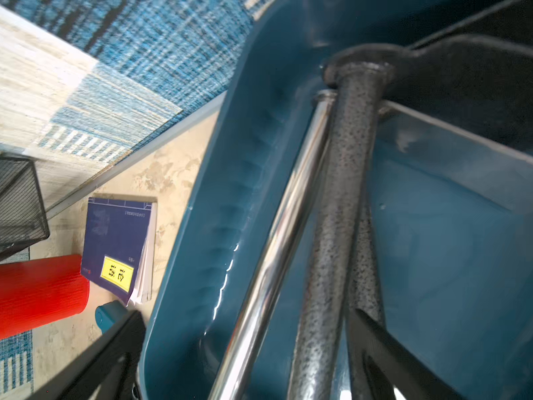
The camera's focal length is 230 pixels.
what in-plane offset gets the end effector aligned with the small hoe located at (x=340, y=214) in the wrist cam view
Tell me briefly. 0.047 metres to the right and 0.031 metres up, roughly.
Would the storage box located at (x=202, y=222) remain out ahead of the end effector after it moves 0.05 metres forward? Yep
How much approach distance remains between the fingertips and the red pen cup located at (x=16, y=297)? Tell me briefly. 0.173 metres along the approach axis.
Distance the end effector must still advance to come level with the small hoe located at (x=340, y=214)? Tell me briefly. 0.035 metres along the approach axis.
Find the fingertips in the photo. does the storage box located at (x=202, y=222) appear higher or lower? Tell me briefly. The storage box located at (x=202, y=222) is higher in the photo.
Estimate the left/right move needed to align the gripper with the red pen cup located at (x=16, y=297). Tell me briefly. That's 0.345 metres to the left.
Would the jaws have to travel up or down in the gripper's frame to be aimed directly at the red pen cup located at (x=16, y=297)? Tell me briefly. It's down.
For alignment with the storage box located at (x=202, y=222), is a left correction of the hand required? Yep
